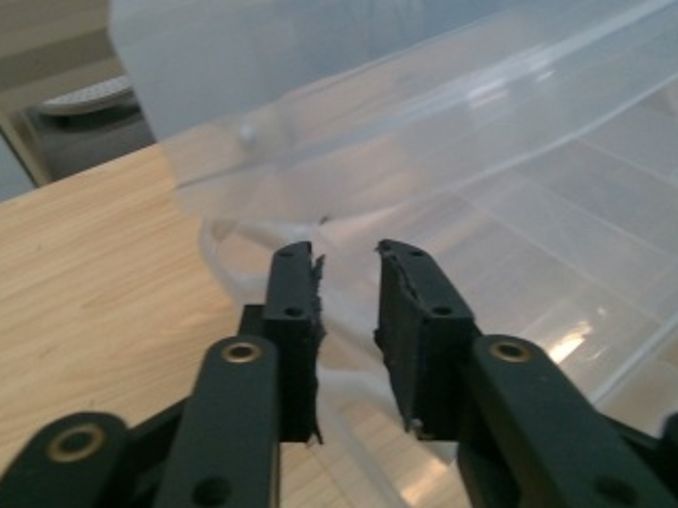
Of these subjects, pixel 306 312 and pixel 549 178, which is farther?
pixel 549 178

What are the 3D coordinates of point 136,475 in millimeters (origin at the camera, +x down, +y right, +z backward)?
(30, -27, -59)

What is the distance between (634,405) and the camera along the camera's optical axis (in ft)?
0.83

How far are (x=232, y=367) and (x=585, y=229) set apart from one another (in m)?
0.33

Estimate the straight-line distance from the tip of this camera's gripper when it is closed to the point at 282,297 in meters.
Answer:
0.03

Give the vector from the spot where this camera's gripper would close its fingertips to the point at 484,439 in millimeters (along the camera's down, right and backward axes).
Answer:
(20, 22, 43)

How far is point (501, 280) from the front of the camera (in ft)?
1.02

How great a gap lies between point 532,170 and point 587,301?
0.14 meters

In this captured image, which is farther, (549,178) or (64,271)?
(549,178)

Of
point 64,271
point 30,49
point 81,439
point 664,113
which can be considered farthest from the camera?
point 30,49

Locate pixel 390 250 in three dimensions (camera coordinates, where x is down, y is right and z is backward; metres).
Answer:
(-0.001, 0.012, -0.107)

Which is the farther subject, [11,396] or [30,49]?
[30,49]

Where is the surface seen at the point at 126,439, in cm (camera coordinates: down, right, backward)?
(2.3, -2.6, -5.5)

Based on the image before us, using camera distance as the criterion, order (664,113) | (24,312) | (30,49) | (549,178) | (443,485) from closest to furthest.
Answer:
1. (443,485)
2. (24,312)
3. (549,178)
4. (664,113)
5. (30,49)

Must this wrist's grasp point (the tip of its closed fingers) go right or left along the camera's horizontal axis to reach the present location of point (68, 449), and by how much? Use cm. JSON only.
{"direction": "left", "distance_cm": 3.3}

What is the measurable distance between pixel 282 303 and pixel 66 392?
0.26 metres

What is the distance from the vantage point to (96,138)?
165.2 centimetres

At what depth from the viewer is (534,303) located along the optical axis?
0.30 metres

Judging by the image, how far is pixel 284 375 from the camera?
0.08m

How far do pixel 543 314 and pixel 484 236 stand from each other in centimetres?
7.3

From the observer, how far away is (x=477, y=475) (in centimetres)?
7.0

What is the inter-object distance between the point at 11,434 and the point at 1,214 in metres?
0.23

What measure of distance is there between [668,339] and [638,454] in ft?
0.85

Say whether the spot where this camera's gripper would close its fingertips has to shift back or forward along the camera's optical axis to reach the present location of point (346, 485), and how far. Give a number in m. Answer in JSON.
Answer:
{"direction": "forward", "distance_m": 0.114}

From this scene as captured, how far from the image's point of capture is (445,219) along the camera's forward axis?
357mm

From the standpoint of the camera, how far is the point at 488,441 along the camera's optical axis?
2.75 inches

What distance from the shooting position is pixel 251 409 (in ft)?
0.19
